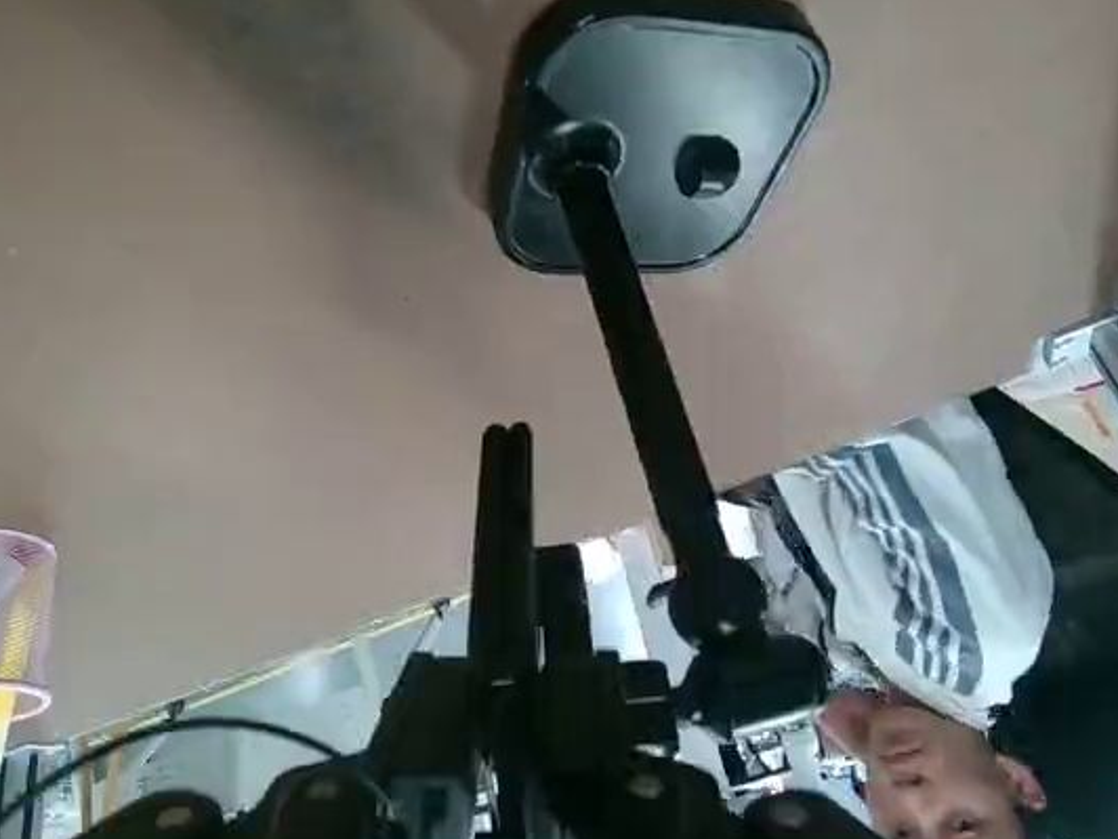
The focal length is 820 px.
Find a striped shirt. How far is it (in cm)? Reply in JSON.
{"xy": [911, 518], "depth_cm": 82.7}
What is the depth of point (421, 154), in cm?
31.4
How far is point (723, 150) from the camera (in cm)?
32.3
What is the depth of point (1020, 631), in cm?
81.1
